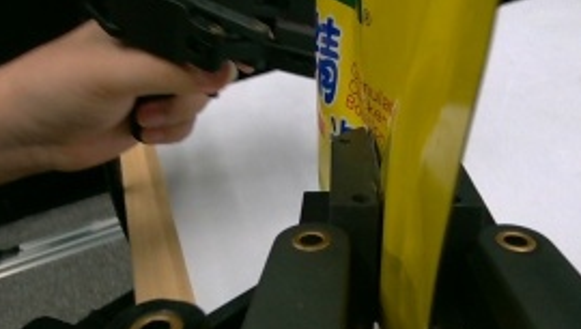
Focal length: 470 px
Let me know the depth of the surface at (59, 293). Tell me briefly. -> Its depth is about 115.7 cm.
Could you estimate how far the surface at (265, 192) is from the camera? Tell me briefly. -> Looks like 32.8 cm.
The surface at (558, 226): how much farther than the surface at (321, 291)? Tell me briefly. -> My estimate is 19.2 cm.
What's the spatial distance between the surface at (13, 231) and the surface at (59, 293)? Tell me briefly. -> About 32.4 cm apart.
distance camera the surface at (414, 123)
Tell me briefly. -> Close to 6.5 cm.
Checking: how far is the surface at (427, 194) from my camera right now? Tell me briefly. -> Maybe 6.6 cm.
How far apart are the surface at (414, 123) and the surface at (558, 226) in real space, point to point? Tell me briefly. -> I'd say 23.7 cm.
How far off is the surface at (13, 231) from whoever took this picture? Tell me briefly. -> Approximately 136.8 cm.
